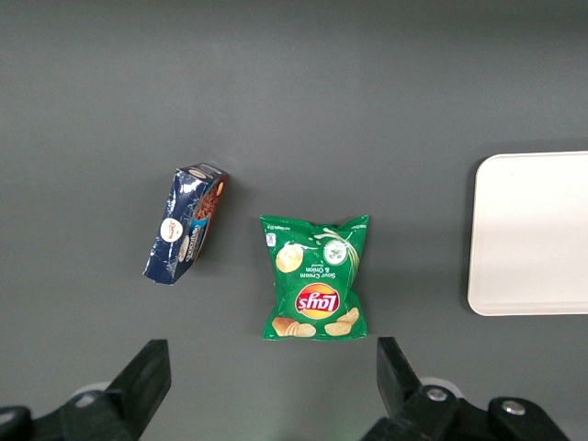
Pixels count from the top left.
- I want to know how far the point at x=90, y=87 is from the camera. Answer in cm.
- Roughly 51.6 cm.
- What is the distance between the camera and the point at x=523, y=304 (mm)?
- 581 mm.
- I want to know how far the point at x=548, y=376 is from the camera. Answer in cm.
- Looks like 61.4 cm.
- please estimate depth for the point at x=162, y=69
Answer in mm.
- Roughly 512 mm.
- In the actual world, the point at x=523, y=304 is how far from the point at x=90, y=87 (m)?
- Straight line: 0.752 m.
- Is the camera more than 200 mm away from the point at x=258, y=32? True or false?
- true
